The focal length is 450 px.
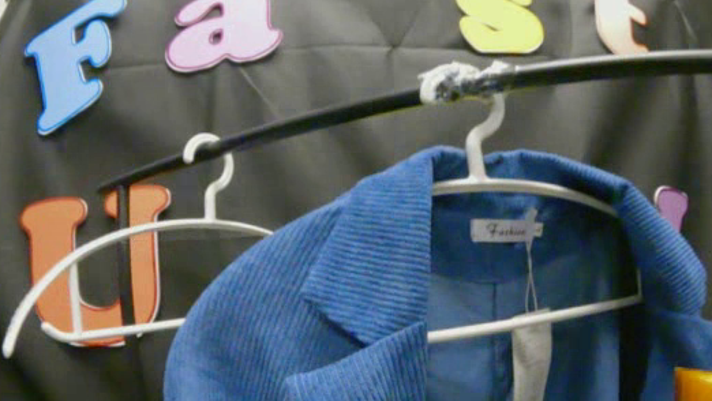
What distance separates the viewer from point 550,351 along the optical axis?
0.234 m

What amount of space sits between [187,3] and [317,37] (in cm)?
29.4

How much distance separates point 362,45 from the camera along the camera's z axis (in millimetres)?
742

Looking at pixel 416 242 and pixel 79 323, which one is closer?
pixel 416 242

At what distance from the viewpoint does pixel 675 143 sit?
0.668 meters

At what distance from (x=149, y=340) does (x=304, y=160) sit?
0.398m

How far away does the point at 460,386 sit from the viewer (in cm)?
22.6

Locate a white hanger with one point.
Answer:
(517, 190)

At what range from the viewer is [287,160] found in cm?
67.3

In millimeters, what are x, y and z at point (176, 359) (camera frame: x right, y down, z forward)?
(-95, 91, 199)

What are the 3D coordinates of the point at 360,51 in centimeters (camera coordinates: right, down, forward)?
(0.6, -30.4, 73.8)

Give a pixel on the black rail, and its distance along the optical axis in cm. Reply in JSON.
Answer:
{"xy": [659, 62], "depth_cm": 19.5}

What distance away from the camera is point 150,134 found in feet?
2.208

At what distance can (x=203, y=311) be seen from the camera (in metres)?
0.207

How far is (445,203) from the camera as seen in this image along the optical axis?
241 millimetres

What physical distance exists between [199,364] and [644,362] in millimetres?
280

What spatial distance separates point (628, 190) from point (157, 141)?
2.200 ft

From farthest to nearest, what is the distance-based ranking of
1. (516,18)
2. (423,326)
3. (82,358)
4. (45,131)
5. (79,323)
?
(516,18) > (45,131) > (82,358) > (79,323) > (423,326)

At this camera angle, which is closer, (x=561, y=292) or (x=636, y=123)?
(x=561, y=292)
